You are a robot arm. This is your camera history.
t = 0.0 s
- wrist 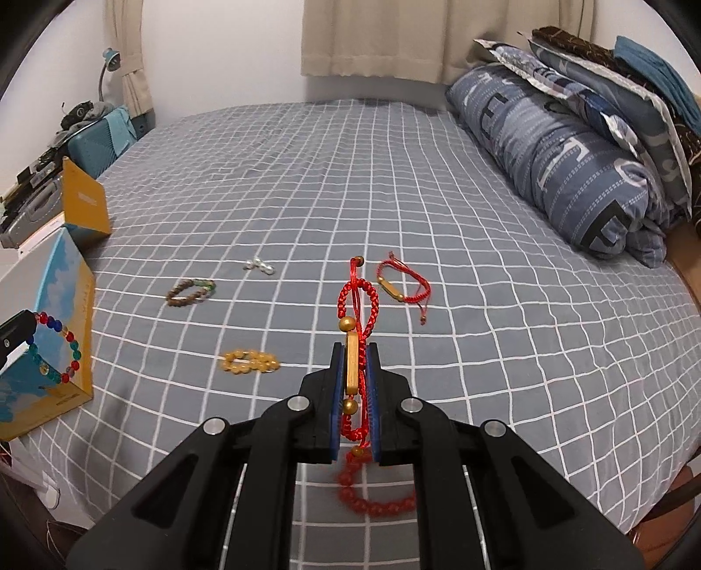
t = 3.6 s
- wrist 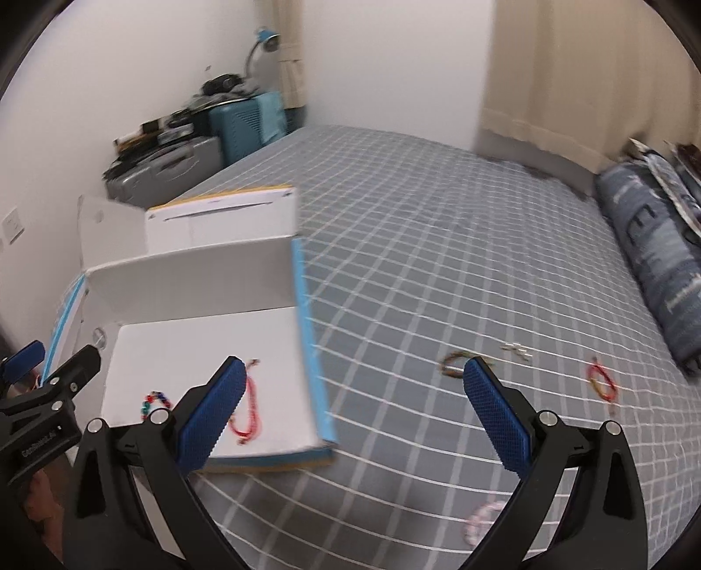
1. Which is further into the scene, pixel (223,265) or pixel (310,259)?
Pixel (310,259)
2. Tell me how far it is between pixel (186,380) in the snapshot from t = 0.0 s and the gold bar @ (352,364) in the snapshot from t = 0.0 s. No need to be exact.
About 216 millimeters
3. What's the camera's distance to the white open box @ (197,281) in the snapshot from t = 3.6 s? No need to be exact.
About 307 millimeters
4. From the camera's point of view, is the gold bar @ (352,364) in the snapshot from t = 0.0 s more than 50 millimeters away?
Yes
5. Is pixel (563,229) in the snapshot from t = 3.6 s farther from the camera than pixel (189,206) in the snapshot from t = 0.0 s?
Yes
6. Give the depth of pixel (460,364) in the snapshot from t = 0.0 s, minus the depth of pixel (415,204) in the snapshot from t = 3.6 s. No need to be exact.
-439 millimeters
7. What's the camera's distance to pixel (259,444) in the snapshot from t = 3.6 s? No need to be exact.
About 238 millimeters
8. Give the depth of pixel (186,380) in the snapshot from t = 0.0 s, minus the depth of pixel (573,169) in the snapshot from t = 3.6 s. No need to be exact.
-593 millimeters
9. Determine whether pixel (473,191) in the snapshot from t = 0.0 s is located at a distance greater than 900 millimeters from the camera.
No
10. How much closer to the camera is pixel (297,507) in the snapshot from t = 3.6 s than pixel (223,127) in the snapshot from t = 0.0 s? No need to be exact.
611 millimeters
